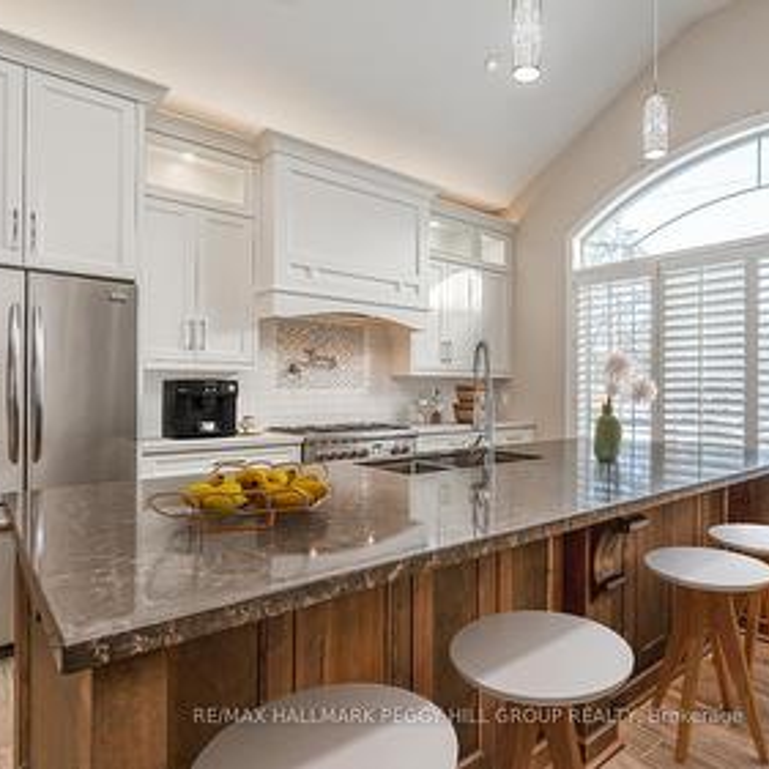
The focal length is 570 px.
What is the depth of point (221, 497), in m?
1.143
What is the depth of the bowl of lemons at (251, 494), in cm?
121.1
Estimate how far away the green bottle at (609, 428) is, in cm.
218.8
